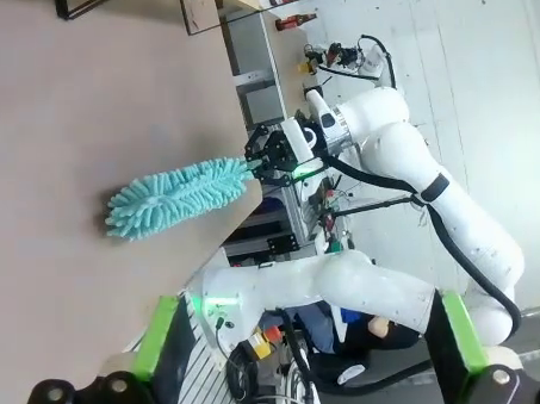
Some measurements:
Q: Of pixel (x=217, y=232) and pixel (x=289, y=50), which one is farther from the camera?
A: Pixel (x=289, y=50)
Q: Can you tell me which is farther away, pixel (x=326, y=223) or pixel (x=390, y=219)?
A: Pixel (x=390, y=219)
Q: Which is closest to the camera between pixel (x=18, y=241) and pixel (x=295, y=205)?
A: Pixel (x=18, y=241)
